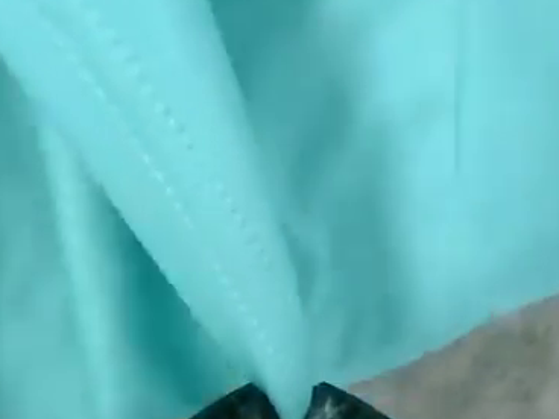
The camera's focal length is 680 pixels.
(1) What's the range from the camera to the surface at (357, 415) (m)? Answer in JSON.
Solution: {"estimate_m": 0.114}
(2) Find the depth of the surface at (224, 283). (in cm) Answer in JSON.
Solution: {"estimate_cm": 12.2}
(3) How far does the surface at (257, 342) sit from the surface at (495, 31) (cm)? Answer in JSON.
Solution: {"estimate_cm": 8.2}
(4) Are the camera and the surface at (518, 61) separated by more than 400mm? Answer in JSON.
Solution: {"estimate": false}
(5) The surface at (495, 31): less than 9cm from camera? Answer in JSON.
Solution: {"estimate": false}
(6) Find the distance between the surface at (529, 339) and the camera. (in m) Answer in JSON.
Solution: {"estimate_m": 0.177}
